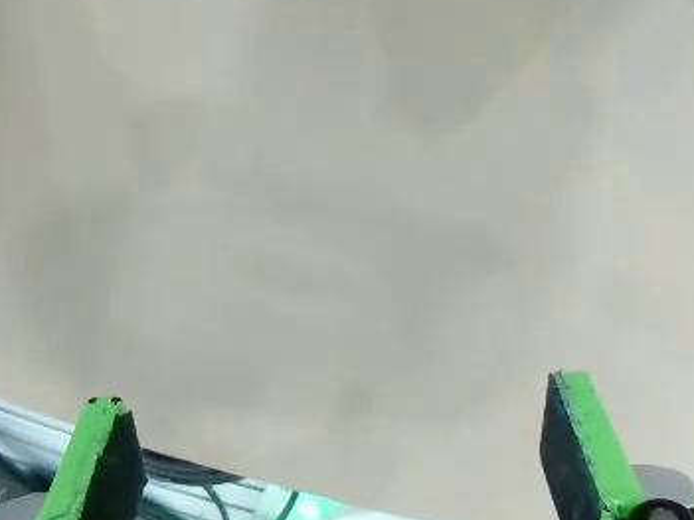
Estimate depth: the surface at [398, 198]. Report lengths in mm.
259 mm
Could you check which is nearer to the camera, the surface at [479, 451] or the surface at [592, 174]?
the surface at [592, 174]
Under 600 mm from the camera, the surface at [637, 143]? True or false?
true
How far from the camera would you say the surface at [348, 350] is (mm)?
297 mm
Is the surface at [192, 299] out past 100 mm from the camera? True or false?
true
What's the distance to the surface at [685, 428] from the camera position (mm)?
321 mm
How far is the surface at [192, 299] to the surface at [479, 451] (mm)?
151 mm
